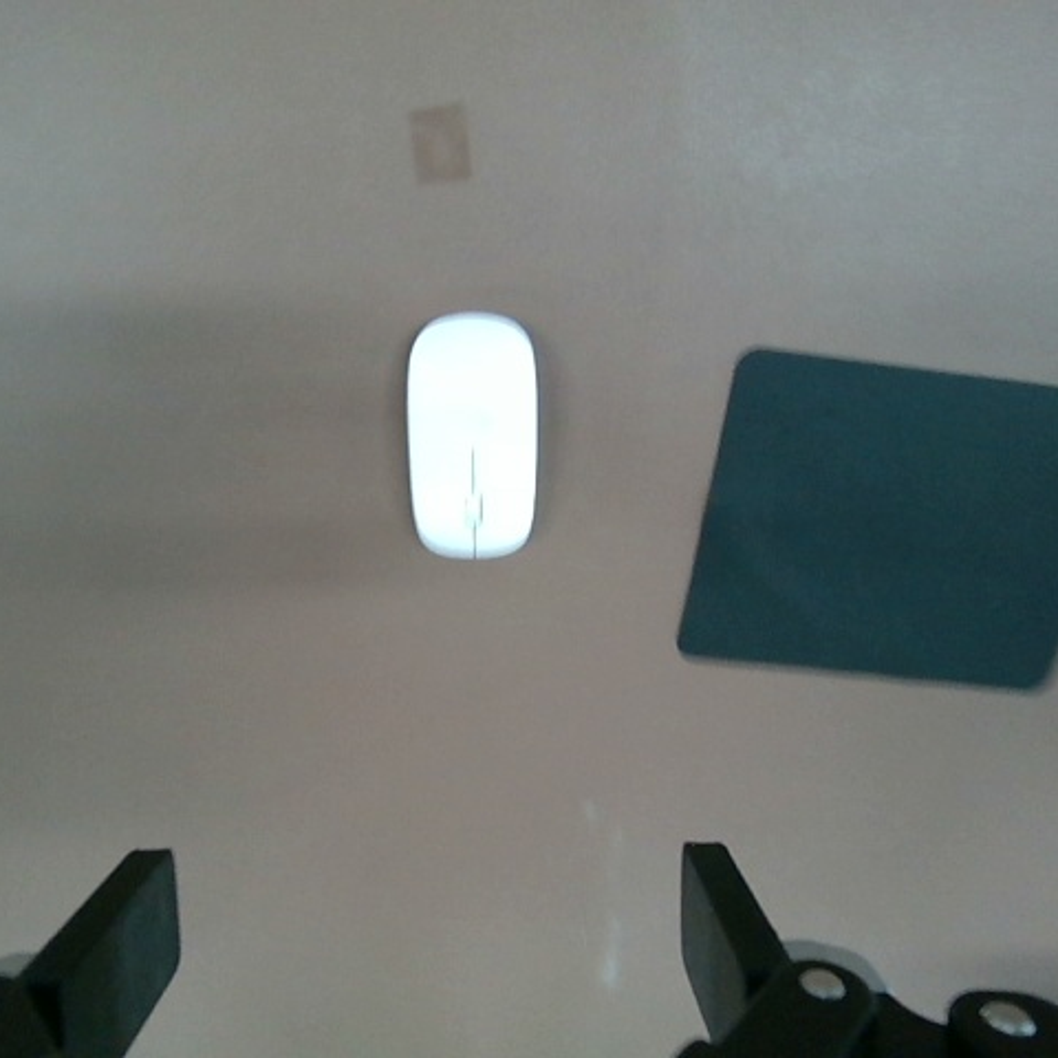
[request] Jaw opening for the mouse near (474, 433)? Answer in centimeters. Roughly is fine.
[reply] 6cm
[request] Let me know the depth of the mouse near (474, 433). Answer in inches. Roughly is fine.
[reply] 15in
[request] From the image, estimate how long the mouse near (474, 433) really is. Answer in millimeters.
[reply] 116mm
